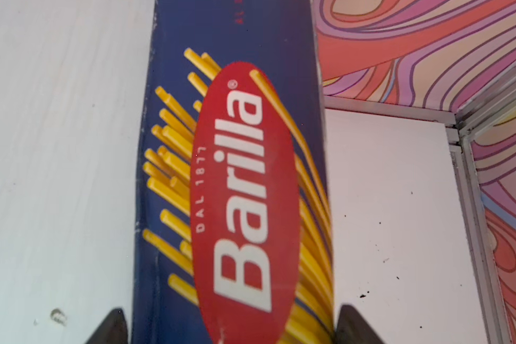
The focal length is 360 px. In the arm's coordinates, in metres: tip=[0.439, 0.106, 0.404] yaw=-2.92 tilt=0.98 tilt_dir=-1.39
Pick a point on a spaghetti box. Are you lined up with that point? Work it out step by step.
Spaghetti box: at (233, 294)
Spot straight below the gripper: (221, 326)
Gap right in the image ~ 0.003 m
Gap up in the image ~ 0.007 m
Image right, in the arm's axes = (cos(yaw), sin(yaw)) = (cos(-2.92), sin(-2.92)) = (-0.976, -0.220)
Image up, in the arm's axes = (-sin(yaw), cos(yaw)) = (0.220, -0.976)
Move = gap right * image right + gap up * image up = 0.003 * (-0.976, -0.220) + 0.007 * (0.220, -0.976) = (-0.001, -0.007) m
Target = tip + move = (0.439, 0.106) + (-0.001, -0.007) = (0.438, 0.099) m
Length of the move = sqrt((-0.001)**2 + (-0.007)**2) = 0.007 m
Lined up (within 0.02 m)? 0.007 < 0.02, so yes
